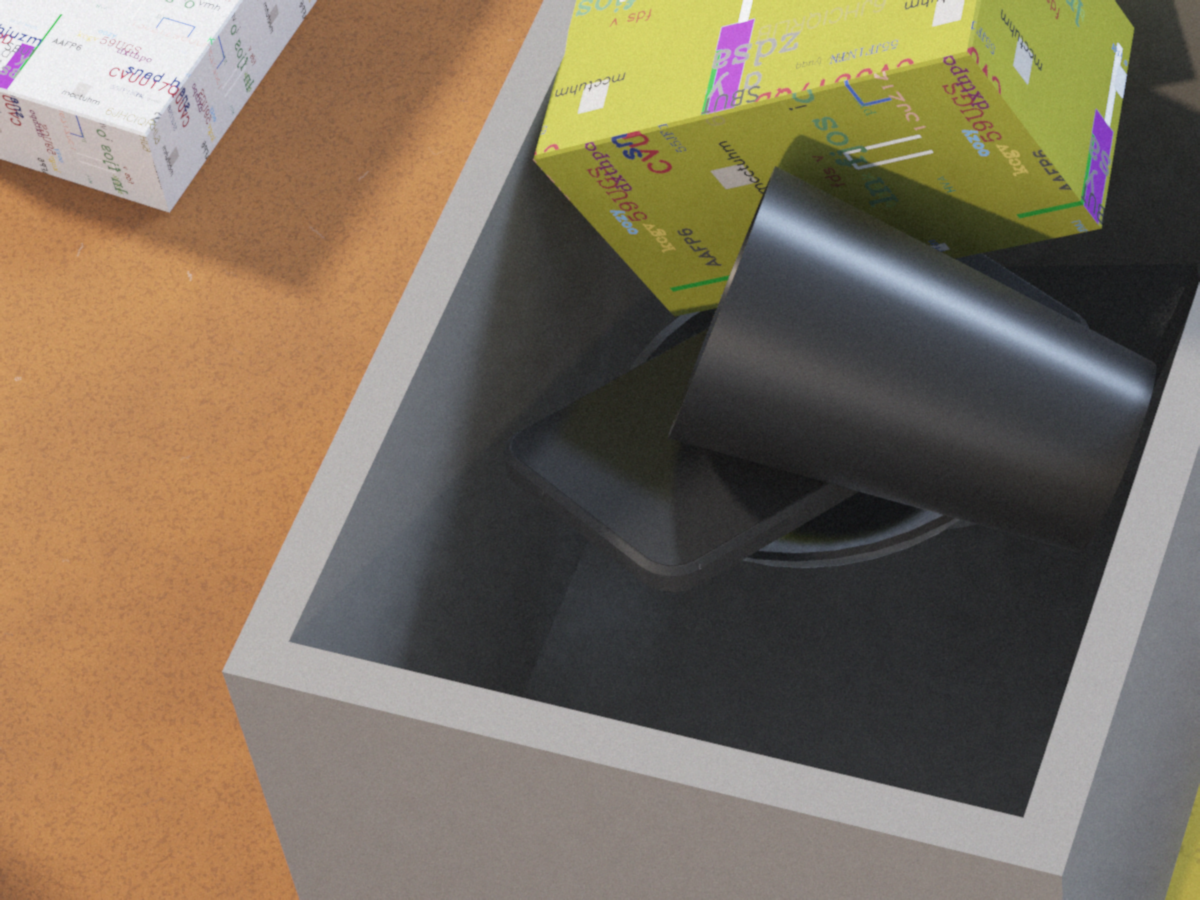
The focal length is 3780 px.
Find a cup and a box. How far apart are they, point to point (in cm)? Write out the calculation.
Cup: pixel (910, 376), depth ≈ 89.5 cm
Box: pixel (835, 115), depth ≈ 92.4 cm
Gap across the image ≈ 6.6 cm
Depth gap = 92.4 − 89.5 = 2.9 cm
Total distance = √(gap across the image² + depth gap²) = √(6.6² + 2.9²) = 7.2 cm
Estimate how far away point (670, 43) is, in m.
0.959
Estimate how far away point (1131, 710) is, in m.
0.868
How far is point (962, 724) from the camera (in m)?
1.042
